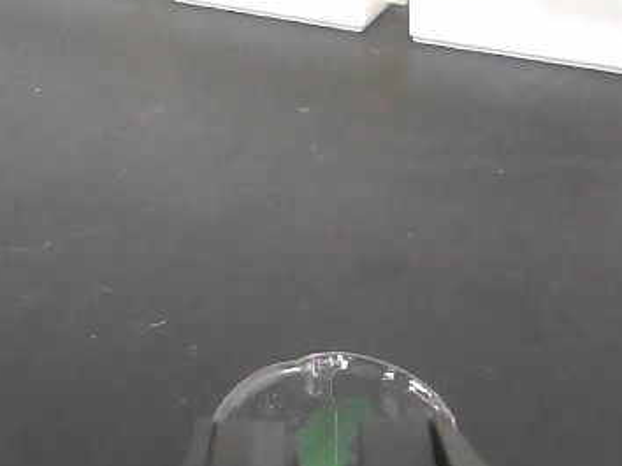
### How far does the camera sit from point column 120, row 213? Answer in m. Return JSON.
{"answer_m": 0.348}

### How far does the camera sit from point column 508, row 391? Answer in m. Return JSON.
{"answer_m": 0.264}

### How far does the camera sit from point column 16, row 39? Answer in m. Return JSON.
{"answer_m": 0.496}

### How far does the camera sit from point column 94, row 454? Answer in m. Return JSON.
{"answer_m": 0.246}

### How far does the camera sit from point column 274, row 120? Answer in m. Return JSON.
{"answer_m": 0.411}

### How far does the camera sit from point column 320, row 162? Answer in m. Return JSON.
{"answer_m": 0.379}

